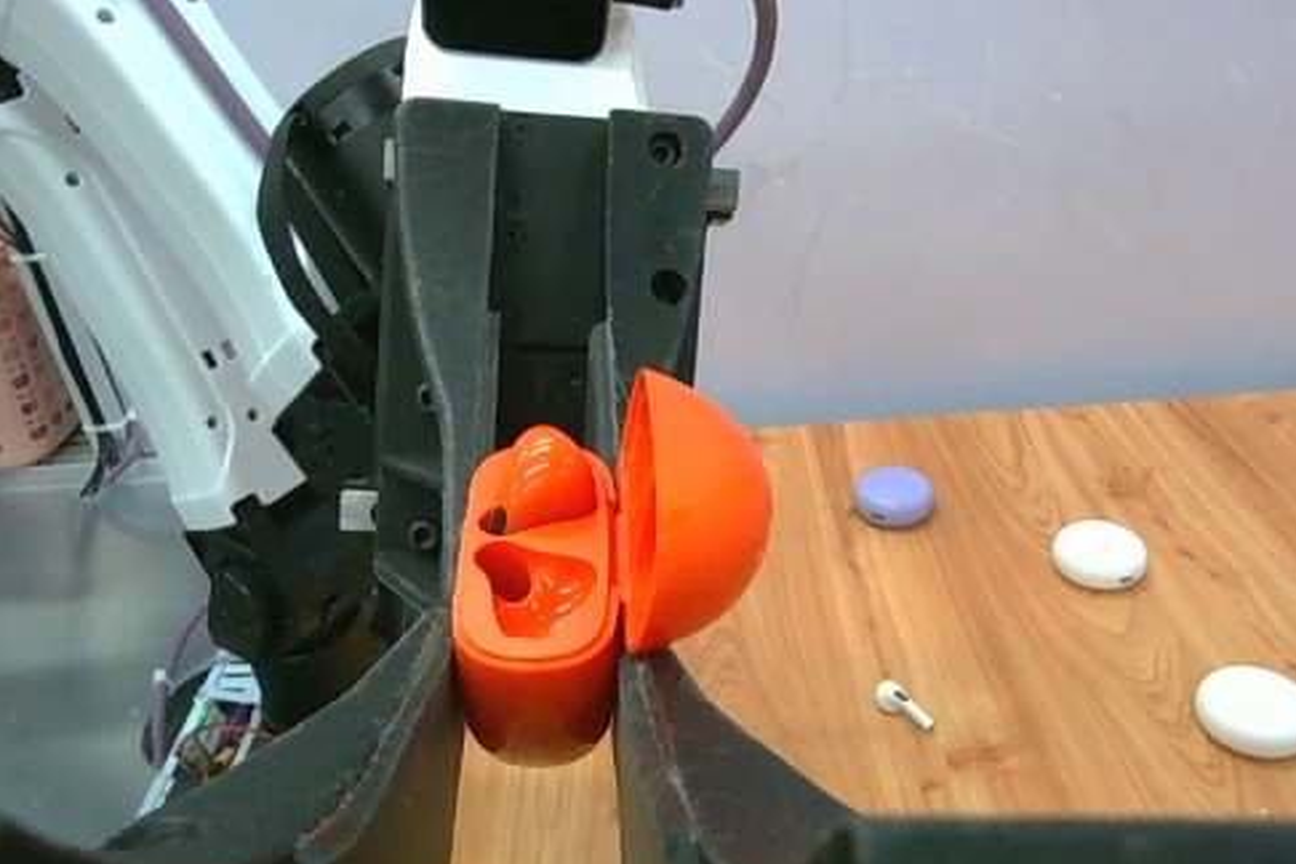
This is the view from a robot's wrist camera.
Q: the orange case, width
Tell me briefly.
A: Best guess: 4.7 cm.
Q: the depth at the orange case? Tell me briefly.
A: Estimated at 13.3 cm.
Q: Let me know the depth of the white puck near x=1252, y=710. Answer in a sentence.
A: Its depth is about 47.2 cm.
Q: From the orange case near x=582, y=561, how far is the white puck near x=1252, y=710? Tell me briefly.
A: Approximately 46.5 cm.
